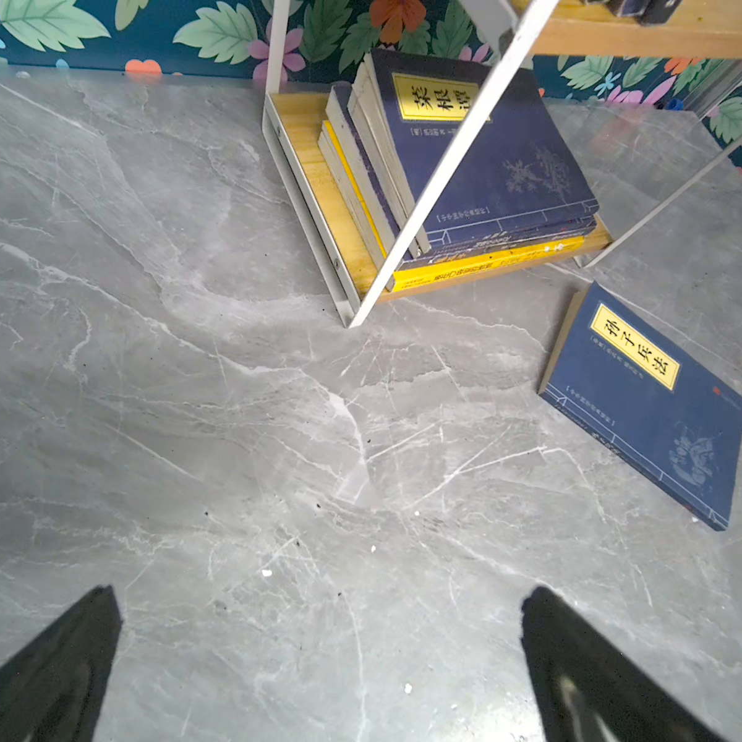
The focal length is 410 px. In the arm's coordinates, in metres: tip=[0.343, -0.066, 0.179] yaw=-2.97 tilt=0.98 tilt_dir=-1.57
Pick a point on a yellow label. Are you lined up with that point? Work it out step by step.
Yellow label: at (608, 326)
Where the gripper would land if it went straight down: (249, 615)
Offset right in the picture: about 0.318 m
Offset up in the picture: about 0.220 m
Picture right, in the arm's axes = (cos(yaw), sin(yaw)) = (cos(-2.97), sin(-2.97)) = (-0.985, -0.171)
Picture up, in the arm's axes = (-sin(yaw), cos(yaw)) = (0.171, -0.985)
Move = offset right * picture right + offset up * picture up = 0.318 * (-0.985, -0.171) + 0.220 * (0.171, -0.985) = (-0.276, -0.271) m
New position = tip + move = (0.343, -0.066) + (-0.276, -0.271) = (0.067, -0.337) m
Length of the move = sqrt((-0.276)^2 + (-0.271)^2) = 0.387 m
Lined up (within 0.02 m)? 0.387 >= 0.02, so no
